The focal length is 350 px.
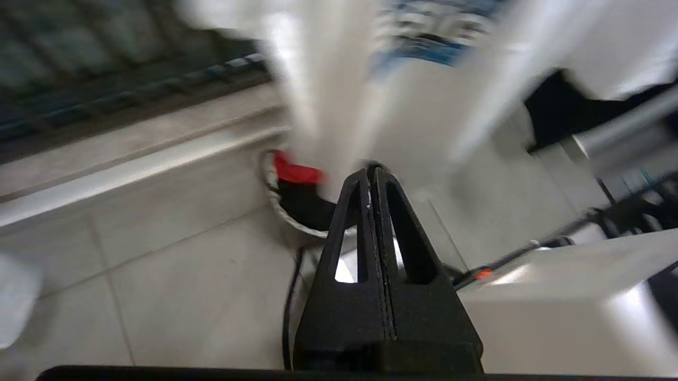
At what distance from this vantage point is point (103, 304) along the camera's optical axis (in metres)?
1.110

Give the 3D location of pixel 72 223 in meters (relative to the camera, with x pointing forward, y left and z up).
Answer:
(1.156, 0.892, -0.096)

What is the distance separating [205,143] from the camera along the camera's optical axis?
109.0cm

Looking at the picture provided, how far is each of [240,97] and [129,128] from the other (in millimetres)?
344

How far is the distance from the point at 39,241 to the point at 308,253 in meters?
0.881

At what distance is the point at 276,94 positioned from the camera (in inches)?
45.48

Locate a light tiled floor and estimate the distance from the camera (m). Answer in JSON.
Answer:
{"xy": [159, 286], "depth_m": 1.158}

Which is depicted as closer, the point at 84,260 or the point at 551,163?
the point at 84,260

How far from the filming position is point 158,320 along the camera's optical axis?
1.126m

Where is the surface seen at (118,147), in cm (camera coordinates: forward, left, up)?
(102.7, 65.6, 14.0)

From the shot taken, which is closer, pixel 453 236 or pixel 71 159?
pixel 71 159

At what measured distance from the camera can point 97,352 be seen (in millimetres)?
1069

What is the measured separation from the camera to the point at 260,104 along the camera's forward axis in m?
1.146

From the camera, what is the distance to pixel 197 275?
1.190 metres

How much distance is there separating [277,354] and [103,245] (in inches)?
27.41

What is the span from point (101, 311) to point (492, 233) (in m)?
1.451

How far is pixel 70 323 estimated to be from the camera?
3.534 feet
